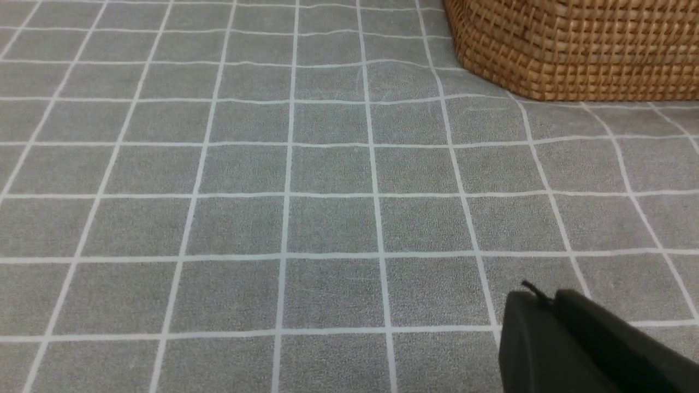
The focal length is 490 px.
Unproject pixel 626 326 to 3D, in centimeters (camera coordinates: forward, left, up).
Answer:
(9.6, -5.3, -2.4)

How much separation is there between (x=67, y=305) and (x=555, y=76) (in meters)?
0.295

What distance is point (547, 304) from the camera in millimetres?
105

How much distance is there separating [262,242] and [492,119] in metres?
0.165

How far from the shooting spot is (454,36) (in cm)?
35.9

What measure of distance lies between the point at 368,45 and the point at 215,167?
15.5 centimetres

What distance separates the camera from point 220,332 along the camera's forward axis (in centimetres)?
20.7

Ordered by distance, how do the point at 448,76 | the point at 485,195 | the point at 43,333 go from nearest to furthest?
the point at 43,333
the point at 485,195
the point at 448,76

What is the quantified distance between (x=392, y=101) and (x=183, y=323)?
18.5cm

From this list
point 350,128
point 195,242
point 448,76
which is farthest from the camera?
point 448,76

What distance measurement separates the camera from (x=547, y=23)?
290 millimetres

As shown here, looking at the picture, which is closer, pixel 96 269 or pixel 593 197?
pixel 96 269

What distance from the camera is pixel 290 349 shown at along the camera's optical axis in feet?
0.669

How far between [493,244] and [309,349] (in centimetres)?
10.5

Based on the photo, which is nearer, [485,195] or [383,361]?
[383,361]

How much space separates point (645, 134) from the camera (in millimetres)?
308

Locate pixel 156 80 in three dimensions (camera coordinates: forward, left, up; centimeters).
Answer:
(31.7, 12.6, 7.8)

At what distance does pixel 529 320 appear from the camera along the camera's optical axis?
97mm

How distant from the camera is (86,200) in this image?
25.0 centimetres

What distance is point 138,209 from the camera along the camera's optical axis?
24.7cm

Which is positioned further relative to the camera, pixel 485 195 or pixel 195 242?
pixel 485 195

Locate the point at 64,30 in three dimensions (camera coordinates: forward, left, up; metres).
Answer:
(0.348, 0.202, 0.121)

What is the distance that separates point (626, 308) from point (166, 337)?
0.204m
